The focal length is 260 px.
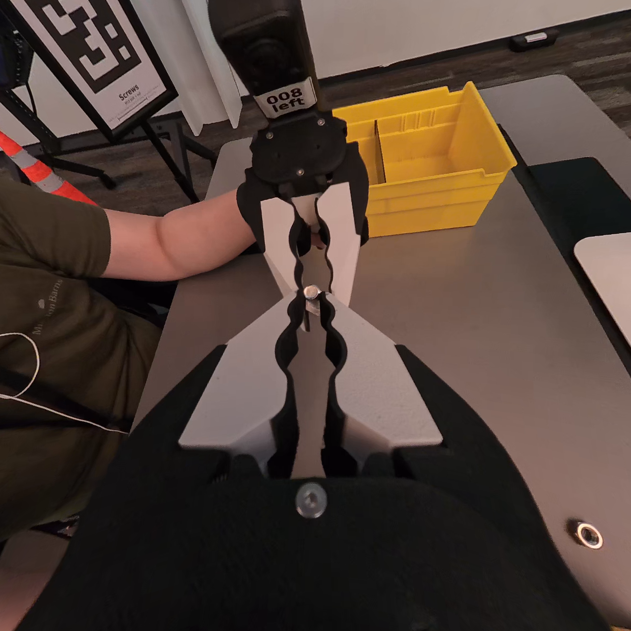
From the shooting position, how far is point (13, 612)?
1.204 feet

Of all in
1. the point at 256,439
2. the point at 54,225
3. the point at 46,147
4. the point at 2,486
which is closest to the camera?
the point at 256,439

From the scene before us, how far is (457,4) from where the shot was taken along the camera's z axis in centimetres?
193.4

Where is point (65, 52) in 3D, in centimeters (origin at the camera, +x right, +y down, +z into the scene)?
(-52.6, -55.3, 55.7)

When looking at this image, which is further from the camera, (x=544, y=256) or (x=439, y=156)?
(x=439, y=156)

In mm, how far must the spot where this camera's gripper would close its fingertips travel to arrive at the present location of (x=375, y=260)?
278

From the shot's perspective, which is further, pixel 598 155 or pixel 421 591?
pixel 598 155

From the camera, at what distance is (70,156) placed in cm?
243.5

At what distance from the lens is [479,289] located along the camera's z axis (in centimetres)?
35.1

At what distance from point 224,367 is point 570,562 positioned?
0.333 m

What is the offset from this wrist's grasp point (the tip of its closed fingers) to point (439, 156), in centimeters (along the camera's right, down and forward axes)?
(23.0, -28.0, 33.4)

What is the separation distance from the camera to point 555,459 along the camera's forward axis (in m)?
0.253

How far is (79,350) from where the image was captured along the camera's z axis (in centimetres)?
35.4

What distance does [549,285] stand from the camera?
336 mm

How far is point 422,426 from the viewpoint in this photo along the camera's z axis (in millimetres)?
67

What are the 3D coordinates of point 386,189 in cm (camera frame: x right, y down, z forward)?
(9.1, -16.1, 33.9)

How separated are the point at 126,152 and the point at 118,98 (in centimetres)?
228.4

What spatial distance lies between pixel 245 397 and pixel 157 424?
0.074ft

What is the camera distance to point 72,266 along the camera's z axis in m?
0.352

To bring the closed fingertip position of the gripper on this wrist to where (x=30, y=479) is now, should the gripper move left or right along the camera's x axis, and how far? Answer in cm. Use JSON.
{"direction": "left", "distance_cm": 31.3}

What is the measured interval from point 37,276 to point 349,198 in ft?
1.260

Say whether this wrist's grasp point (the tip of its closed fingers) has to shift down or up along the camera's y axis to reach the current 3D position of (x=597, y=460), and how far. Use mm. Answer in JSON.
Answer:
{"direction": "down", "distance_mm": 149}

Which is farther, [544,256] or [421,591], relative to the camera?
[544,256]

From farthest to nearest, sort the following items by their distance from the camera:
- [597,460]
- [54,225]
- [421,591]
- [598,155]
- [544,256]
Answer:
[598,155], [544,256], [54,225], [597,460], [421,591]

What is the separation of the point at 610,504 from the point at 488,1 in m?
3.136

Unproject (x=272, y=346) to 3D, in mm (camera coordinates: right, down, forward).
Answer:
(-15, 11, 94)

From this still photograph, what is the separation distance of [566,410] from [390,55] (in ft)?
9.655
